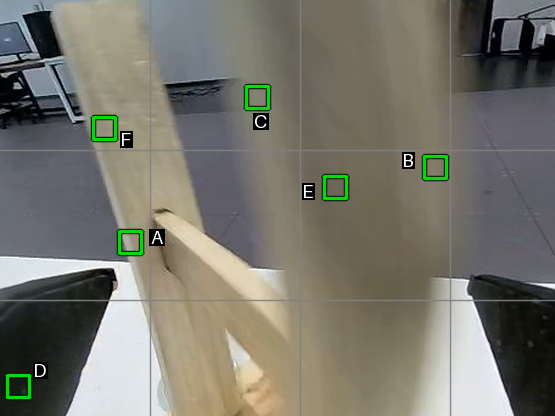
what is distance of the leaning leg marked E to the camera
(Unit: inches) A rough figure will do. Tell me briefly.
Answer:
Approximately 2 in.
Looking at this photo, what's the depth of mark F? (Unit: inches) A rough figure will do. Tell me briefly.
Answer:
The camera is 5 in from mark F.
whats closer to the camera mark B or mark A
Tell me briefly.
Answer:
That's mark B.
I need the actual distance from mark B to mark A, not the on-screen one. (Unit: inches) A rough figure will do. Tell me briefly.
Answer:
The distance is about 5 in.
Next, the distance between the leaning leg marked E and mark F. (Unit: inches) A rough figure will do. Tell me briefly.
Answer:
Straight line: 4 in.
